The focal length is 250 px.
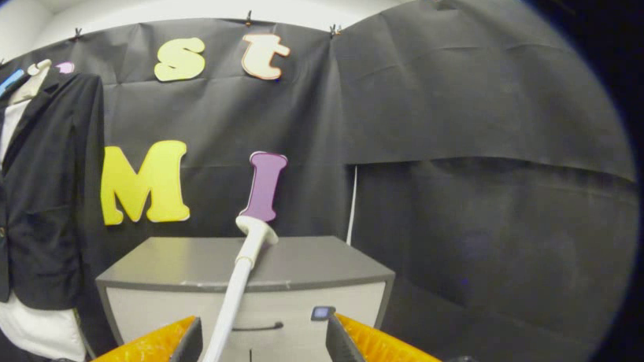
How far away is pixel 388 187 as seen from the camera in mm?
807

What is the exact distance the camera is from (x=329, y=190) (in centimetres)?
94.2

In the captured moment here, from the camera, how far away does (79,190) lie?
348 millimetres

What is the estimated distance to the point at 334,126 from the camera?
3.121ft

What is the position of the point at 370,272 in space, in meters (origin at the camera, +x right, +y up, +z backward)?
(0.087, -0.169, -0.393)

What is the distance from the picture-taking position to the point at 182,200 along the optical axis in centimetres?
75.4

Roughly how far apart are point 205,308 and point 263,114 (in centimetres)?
77.0

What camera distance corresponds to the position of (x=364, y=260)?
0.456 metres

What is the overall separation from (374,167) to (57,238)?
93.1 cm

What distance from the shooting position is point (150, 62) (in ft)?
2.348

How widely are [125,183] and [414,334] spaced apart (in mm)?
1099

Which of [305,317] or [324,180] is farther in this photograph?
[324,180]

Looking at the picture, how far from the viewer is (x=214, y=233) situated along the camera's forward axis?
2.615 feet

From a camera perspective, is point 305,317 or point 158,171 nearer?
point 305,317

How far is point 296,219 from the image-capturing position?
3.014ft

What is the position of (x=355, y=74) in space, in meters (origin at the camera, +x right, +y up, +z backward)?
(0.145, 0.462, -0.871)

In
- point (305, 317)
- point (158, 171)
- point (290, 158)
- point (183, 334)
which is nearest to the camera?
point (183, 334)

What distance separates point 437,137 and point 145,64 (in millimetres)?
1031

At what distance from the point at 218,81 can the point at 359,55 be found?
20.90 inches

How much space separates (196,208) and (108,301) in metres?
0.556

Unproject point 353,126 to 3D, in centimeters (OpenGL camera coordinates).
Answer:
(12.1, 22.9, -90.1)

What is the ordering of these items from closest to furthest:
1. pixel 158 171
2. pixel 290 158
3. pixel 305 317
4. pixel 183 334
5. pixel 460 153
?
pixel 183 334
pixel 305 317
pixel 460 153
pixel 158 171
pixel 290 158

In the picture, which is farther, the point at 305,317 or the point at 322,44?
the point at 322,44
